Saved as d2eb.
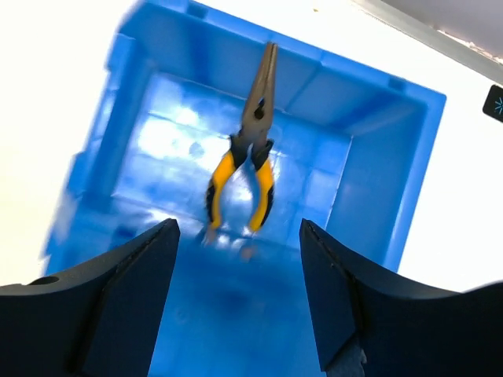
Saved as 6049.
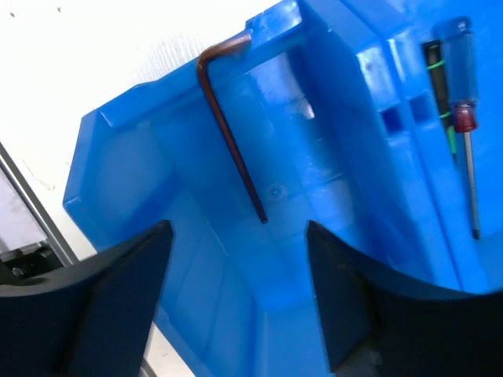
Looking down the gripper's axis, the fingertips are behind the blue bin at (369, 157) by 3.5 cm.
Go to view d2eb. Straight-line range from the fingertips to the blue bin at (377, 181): 14.0 cm.
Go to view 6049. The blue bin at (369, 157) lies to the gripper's right.
